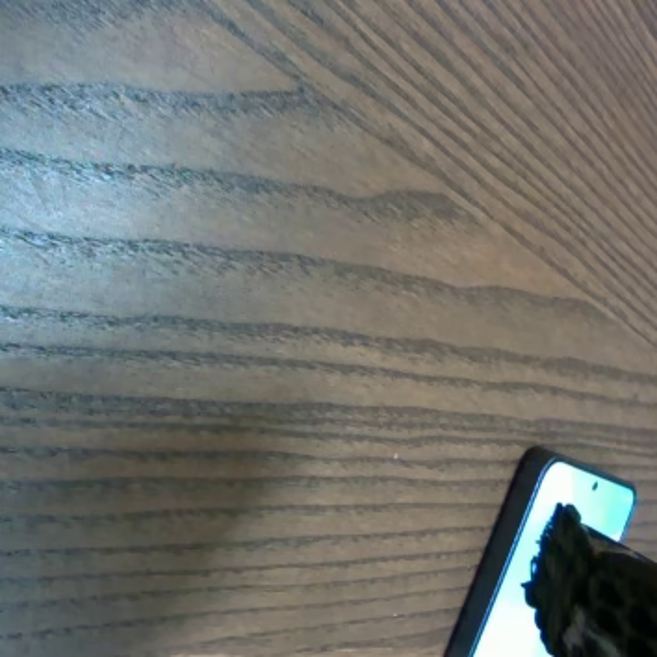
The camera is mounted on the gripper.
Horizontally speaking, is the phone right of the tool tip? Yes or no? Yes.
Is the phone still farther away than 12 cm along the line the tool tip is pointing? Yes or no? No.
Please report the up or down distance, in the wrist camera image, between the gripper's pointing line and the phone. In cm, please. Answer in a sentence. In the gripper frame, the vertical correction needed to align with the phone is 9.6 cm down.
